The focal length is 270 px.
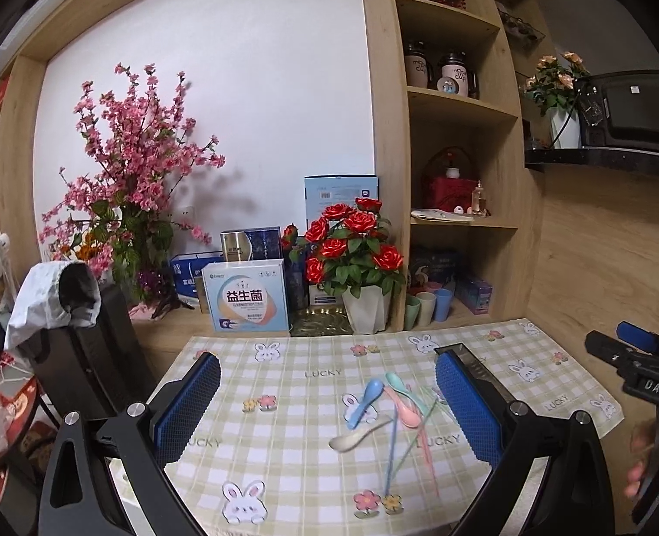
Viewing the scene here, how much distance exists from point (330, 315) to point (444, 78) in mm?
961

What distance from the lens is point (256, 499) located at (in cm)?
29.7

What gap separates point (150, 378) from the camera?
2.530ft

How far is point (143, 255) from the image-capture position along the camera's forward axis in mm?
938

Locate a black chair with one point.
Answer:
(90, 335)

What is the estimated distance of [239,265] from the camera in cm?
83.6

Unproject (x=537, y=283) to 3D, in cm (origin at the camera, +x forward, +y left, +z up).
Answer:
(76.0, -76.2, -5.1)

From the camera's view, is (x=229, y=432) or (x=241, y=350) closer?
(x=229, y=432)

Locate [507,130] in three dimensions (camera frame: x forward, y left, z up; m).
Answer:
(0.678, -0.614, 0.479)

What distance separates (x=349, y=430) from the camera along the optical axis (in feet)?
1.498

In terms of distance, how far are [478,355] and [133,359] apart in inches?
43.12

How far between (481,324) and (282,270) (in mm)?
703

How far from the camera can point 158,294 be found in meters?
0.995

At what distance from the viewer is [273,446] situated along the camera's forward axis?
0.415 meters

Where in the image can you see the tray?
(473,363)

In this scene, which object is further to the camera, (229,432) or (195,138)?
(195,138)

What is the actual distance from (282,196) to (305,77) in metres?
0.516

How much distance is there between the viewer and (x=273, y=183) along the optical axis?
1013 mm

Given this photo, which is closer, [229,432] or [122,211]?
[229,432]
